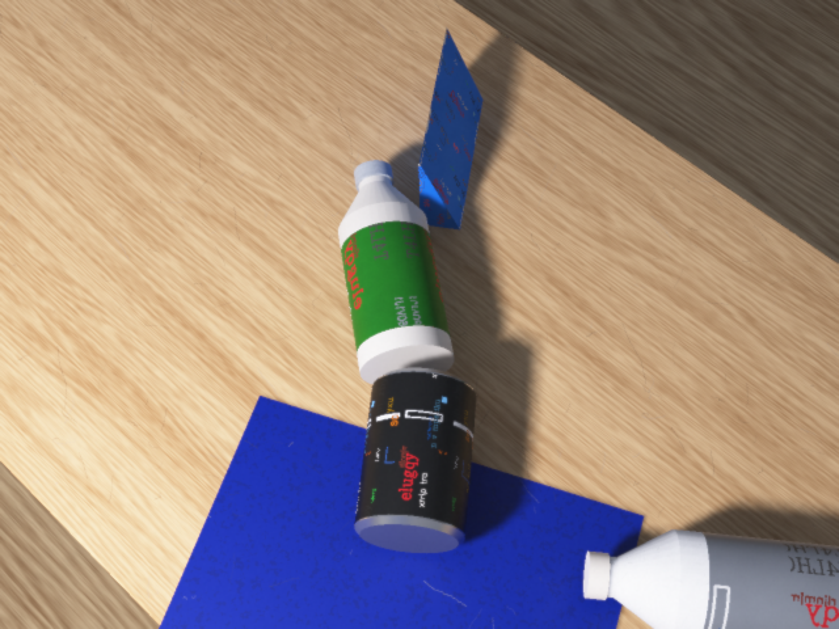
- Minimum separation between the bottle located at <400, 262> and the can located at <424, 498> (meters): 0.011
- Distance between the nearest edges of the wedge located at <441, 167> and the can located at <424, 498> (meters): 0.156
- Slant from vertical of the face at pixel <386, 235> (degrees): 89
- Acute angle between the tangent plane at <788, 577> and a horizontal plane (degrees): 5
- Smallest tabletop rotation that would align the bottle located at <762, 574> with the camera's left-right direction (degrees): 6
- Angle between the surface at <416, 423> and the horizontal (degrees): 2
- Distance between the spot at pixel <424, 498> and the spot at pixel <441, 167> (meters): 0.274
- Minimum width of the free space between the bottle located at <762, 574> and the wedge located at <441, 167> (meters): 0.285
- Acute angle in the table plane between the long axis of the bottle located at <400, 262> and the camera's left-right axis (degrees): 81
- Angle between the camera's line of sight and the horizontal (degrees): 63
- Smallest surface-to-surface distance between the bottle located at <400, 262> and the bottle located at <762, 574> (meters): 0.165
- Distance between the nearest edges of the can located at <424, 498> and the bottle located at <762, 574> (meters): 0.081
